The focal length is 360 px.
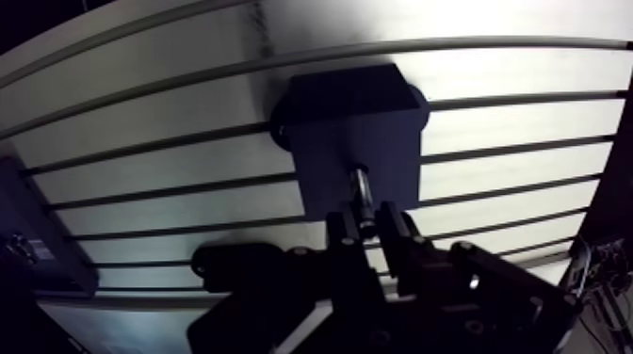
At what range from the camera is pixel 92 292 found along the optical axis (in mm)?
392

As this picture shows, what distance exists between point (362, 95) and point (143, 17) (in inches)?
6.28

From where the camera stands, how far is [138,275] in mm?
400

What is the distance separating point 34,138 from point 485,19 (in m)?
0.400

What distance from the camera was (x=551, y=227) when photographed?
1.128 ft

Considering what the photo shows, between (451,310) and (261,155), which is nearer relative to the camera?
(451,310)

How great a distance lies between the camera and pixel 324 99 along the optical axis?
0.211 metres

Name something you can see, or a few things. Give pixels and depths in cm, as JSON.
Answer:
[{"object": "dark block", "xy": [351, 133], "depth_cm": 19.5}]

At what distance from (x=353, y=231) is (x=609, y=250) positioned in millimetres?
2562

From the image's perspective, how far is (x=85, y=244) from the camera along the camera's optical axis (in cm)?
37.0

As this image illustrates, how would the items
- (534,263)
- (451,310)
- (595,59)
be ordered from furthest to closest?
(534,263), (595,59), (451,310)

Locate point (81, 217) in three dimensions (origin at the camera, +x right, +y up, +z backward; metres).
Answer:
(-0.242, -0.040, -0.340)

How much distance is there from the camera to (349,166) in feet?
0.684

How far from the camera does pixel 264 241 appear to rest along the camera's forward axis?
35.4 centimetres

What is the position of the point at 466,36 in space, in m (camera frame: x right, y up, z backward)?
(0.116, 0.102, -0.222)

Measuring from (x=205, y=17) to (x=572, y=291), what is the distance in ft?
1.791

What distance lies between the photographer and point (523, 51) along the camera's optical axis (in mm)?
225

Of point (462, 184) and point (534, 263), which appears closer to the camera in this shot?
point (462, 184)
